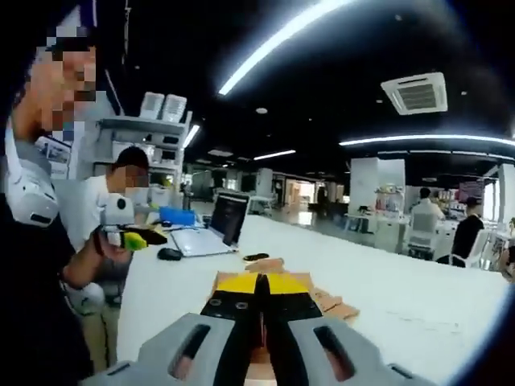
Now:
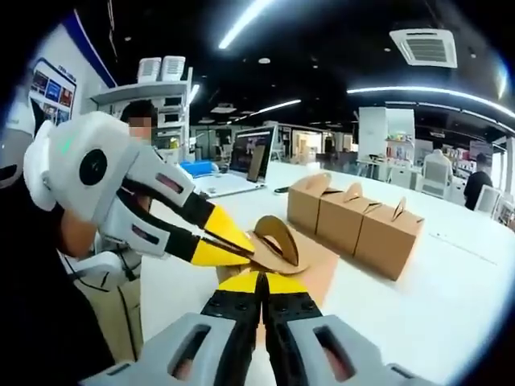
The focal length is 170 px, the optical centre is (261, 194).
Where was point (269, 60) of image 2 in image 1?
[266, 110]
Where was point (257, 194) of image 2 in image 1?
[228, 258]
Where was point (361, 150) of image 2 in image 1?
[352, 202]
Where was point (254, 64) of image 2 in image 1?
[252, 113]
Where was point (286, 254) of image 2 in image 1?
hidden
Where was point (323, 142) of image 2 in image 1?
[316, 192]
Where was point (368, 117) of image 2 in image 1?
[360, 168]
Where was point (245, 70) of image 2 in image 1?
[243, 117]
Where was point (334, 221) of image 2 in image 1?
hidden
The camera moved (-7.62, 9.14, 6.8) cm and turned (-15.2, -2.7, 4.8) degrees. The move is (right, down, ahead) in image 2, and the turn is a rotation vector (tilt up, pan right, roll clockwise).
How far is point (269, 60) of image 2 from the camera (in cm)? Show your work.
In image 1: (266, 110)
Lens distortion: too large to triangulate
Depth by eye: about 252.9 cm
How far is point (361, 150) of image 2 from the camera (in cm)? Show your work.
In image 1: (352, 202)
Lens distortion: too large to triangulate
Depth by eye: about 433.4 cm
